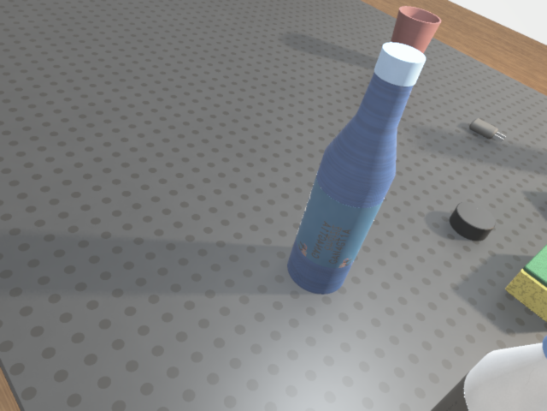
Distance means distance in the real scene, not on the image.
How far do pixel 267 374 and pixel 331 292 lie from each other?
0.357ft

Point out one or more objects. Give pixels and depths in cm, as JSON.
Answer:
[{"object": "cylinder", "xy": [472, 221], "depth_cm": 52.7}, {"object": "bottle", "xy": [354, 176], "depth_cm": 33.6}]

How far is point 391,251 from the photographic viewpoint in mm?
493

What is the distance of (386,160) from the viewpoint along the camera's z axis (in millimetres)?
335

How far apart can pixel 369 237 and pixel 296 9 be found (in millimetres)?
722

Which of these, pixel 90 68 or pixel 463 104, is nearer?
pixel 90 68

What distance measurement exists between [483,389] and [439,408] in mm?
53

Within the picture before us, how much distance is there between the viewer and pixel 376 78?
30.6 cm

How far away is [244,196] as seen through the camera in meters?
0.512

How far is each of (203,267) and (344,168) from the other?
0.172 meters

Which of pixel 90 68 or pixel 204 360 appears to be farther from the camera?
pixel 90 68

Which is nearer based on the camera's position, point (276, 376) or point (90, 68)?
point (276, 376)

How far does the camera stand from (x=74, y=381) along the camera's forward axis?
325 millimetres

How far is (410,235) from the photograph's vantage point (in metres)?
0.520

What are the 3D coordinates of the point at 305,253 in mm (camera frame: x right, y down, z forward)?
(29, 44, 405)

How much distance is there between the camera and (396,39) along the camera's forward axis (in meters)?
0.824

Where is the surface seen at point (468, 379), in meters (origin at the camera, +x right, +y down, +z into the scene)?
(0.116, 0.104, 0.264)

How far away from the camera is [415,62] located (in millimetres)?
290
